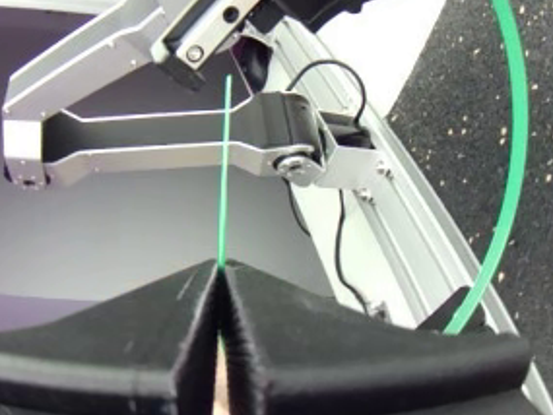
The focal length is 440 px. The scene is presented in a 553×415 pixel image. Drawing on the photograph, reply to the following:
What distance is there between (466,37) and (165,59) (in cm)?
33.0

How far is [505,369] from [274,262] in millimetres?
1639

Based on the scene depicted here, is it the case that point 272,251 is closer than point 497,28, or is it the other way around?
point 497,28

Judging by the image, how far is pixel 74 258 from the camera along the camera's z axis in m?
1.355

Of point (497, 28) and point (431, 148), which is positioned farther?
point (431, 148)

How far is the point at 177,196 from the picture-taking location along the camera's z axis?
1721mm

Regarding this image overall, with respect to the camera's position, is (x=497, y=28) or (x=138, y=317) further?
(x=497, y=28)

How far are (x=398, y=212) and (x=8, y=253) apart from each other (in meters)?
1.294

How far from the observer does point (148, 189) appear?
168.7cm

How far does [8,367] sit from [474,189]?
0.397m

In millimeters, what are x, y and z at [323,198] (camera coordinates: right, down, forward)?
(68, -12, 645)

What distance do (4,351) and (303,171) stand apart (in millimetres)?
430

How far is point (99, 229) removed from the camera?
1.473 meters

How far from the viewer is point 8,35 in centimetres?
195.6

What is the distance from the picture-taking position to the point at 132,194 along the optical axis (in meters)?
1.639

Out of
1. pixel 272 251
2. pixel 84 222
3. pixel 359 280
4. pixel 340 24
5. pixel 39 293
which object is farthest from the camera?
pixel 272 251

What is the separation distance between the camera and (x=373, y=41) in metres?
0.527

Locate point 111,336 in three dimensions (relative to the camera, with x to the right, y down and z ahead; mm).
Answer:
(-21, 18, 54)

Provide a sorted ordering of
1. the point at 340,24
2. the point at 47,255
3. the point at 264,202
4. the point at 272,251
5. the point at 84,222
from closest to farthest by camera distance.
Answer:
the point at 340,24, the point at 47,255, the point at 84,222, the point at 272,251, the point at 264,202

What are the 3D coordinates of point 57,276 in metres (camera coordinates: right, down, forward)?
(-0.695, 0.239, 1.286)

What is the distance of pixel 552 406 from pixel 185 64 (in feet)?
1.148

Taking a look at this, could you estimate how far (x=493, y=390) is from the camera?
0.043 meters

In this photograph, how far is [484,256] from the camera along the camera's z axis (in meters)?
0.359
